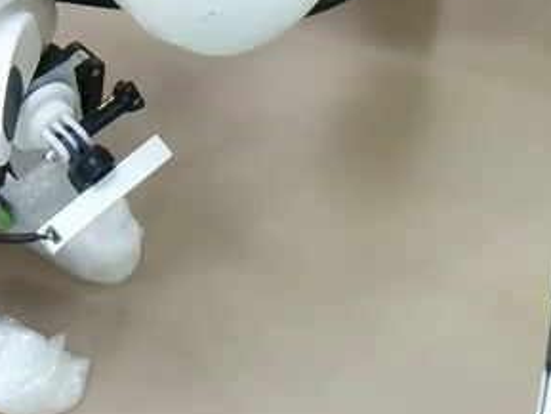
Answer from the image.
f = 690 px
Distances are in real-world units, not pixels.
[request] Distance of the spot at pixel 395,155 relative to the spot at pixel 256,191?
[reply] 11.9cm
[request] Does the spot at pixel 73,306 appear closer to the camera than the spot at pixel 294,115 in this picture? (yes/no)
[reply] Yes
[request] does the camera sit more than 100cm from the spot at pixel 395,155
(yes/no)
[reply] No
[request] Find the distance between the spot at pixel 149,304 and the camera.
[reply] 49.7cm
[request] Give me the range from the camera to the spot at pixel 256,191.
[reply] 53.9cm
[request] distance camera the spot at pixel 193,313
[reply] 49.6cm
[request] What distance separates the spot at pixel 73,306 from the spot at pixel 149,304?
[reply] 5.8cm
